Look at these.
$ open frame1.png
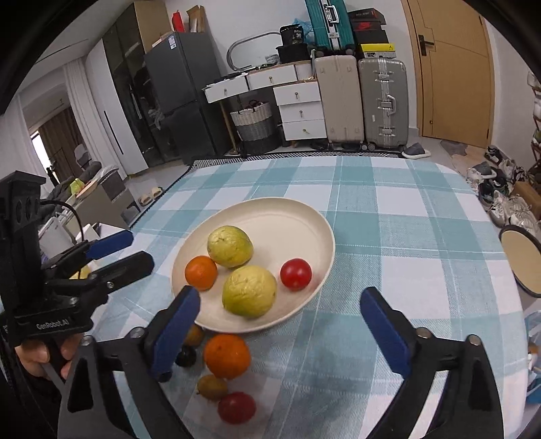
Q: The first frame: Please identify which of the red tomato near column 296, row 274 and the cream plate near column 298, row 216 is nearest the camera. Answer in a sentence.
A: Looking at the red tomato near column 296, row 274 and the cream plate near column 298, row 216, the camera sits closer to the red tomato.
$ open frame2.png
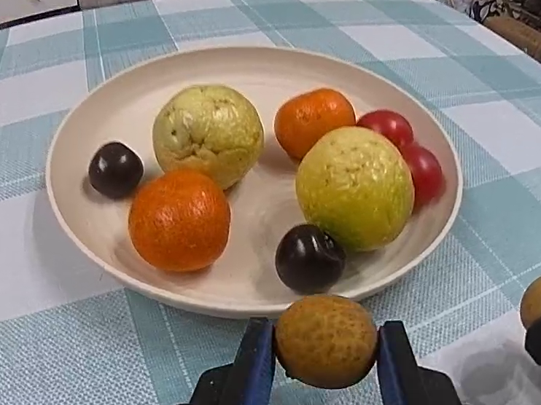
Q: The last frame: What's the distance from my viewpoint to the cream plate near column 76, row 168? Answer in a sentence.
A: The cream plate near column 76, row 168 is at a depth of 191 millimetres.
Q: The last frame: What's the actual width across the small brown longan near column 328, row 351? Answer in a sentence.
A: The width across the small brown longan near column 328, row 351 works out to 28 millimetres.
